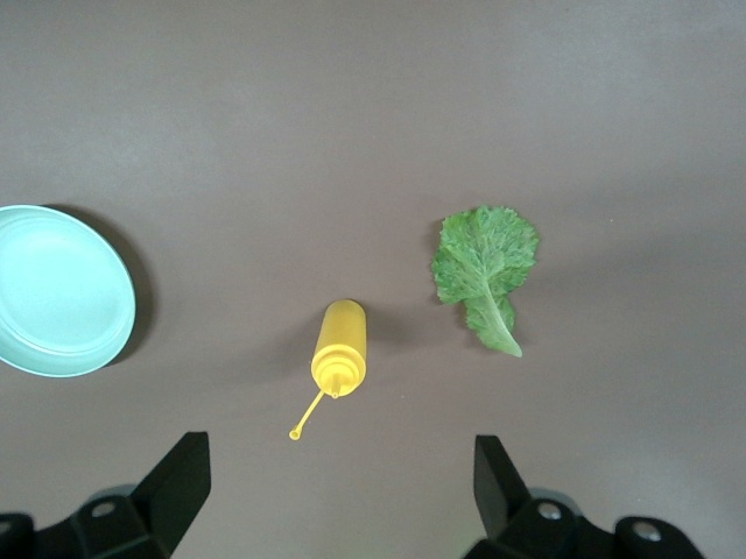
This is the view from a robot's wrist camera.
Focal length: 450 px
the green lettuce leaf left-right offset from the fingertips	Right by 5 inches
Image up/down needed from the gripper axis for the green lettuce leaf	Up
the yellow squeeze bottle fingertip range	9 inches
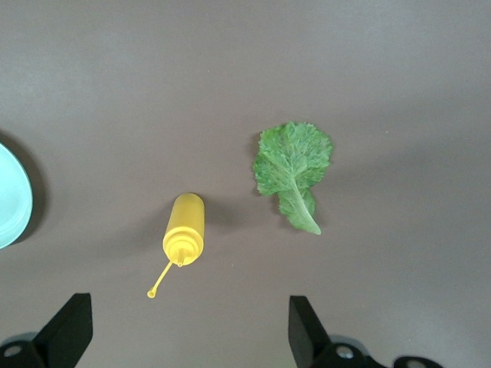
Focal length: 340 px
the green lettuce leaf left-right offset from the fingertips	Right by 5 inches
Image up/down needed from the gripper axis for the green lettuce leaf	Up
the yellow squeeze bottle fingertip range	9 inches
